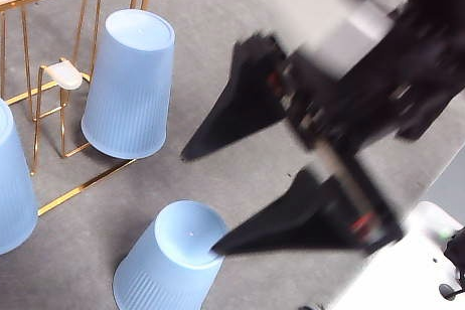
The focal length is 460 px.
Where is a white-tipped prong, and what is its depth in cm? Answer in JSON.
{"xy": [63, 71], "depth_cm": 32.5}
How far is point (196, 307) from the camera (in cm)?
38.0
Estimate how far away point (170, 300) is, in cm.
34.8
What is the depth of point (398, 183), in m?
0.569
